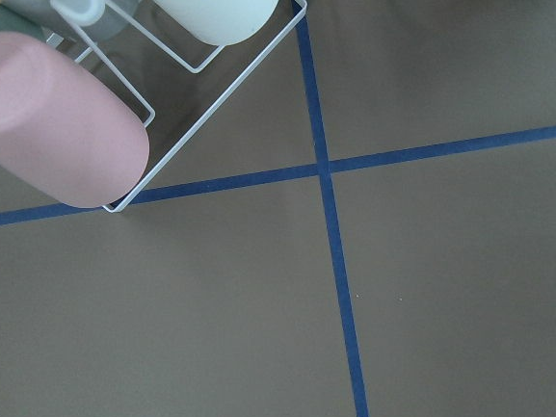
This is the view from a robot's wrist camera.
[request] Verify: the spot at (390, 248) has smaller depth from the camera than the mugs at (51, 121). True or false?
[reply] False
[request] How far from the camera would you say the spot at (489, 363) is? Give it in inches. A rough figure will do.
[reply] Its depth is about 14 inches.
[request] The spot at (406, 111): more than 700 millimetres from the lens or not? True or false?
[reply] False
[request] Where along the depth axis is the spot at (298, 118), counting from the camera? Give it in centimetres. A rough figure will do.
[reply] Depth: 36 centimetres.
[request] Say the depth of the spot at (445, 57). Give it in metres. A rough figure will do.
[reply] I'd estimate 0.36 metres.
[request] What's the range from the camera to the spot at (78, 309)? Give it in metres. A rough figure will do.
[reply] That's 0.36 metres.
